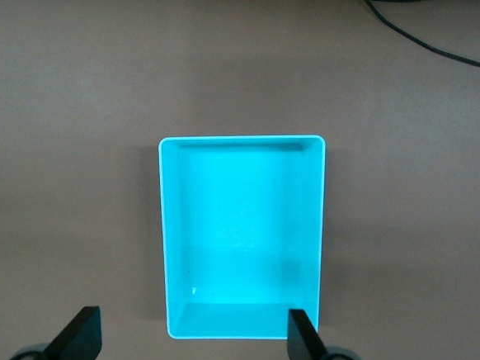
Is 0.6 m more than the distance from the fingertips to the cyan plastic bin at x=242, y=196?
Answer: yep
